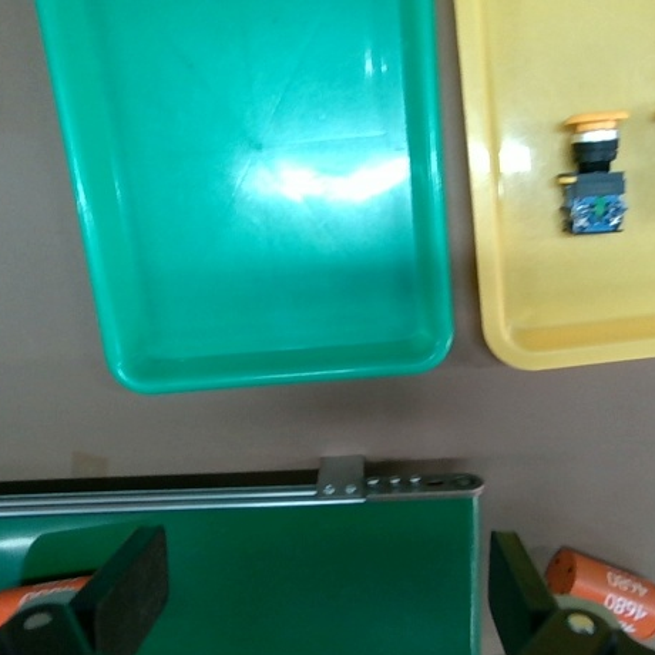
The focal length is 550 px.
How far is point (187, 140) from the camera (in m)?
0.39
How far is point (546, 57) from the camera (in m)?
0.37
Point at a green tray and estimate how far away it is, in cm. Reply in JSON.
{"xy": [254, 141], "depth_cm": 38.8}
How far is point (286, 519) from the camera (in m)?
0.38
